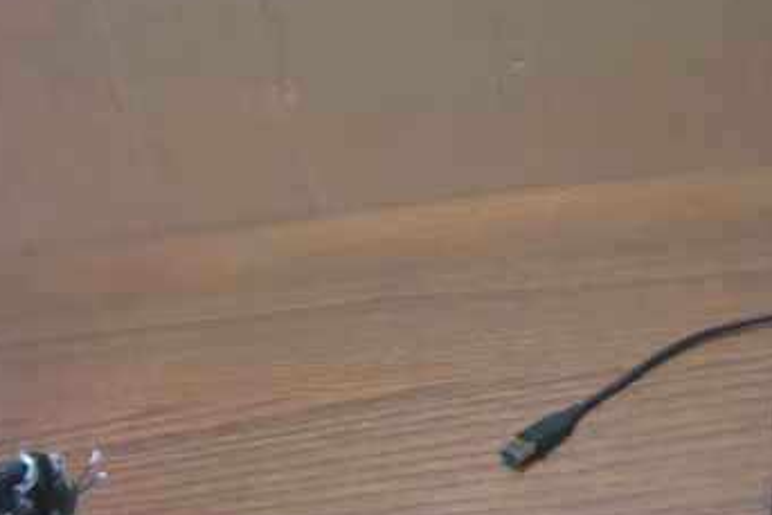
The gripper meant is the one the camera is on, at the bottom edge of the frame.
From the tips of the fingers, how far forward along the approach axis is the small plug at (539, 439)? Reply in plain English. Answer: 206 mm in the pointing direction.
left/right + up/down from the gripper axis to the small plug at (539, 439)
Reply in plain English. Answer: Move 44 mm to the right and 168 mm down.
